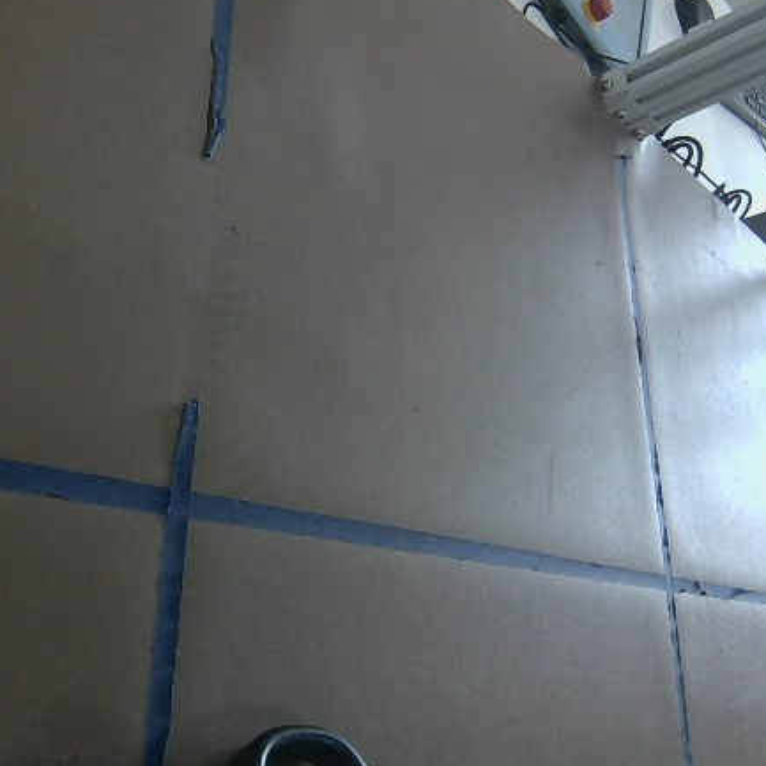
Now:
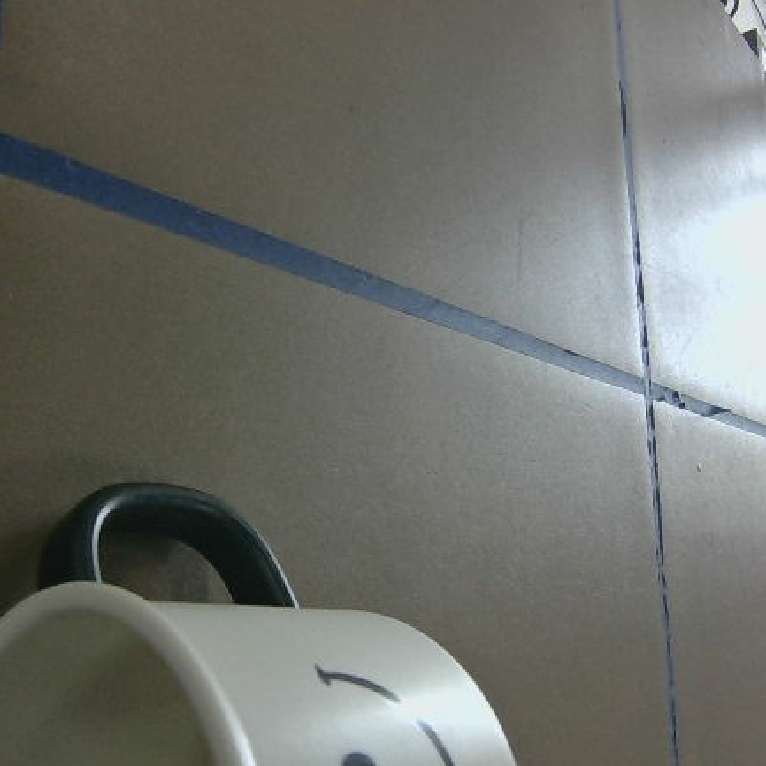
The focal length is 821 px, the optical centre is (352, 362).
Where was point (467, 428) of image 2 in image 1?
[511, 645]
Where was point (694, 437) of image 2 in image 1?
[716, 621]
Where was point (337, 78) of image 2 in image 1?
[406, 389]
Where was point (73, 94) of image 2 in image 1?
[239, 455]
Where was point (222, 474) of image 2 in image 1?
[332, 708]
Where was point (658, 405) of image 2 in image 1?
[680, 597]
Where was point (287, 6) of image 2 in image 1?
[371, 346]
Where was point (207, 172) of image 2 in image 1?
[320, 486]
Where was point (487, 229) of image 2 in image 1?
[523, 476]
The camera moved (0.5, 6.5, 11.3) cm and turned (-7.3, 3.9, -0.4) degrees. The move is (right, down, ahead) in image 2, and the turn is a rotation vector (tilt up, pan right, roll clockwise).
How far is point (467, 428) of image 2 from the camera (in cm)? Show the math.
Same point in image 1: (511, 645)
Lens distortion: small
Without the rotation = (511, 645) rotated by (7.3, -3.9, 0.4) degrees = (448, 531)
Parallax in y = 531 - 428 = 103 px
Pixels from centre = 531 - 362 = 169 px
Depth = (focal length * move down - pixels from centre * move ahead) / parallax = (821 * 6.5 - 169 * 11.3) / 103 = (5336.5 - 1909.7) / 103 = 3426.8 / 103 = 33.3 cm
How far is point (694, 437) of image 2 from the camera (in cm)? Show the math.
Same point in image 1: (716, 621)
Lens distortion: small
Without the rotation = (716, 621) rotated by (7.3, -3.9, 0.4) degrees = (640, 507)
Parallax in y = 507 - 437 = 70 px
Pixels from centre = 507 - 362 = 145 px
Depth = (focal length * move down - pixels from centre * move ahead) / parallax = (821 * 6.5 - 145 * 11.3) / 70 = (5336.5 - 1638.5) / 70 = 3698 / 70 = 52.8 cm
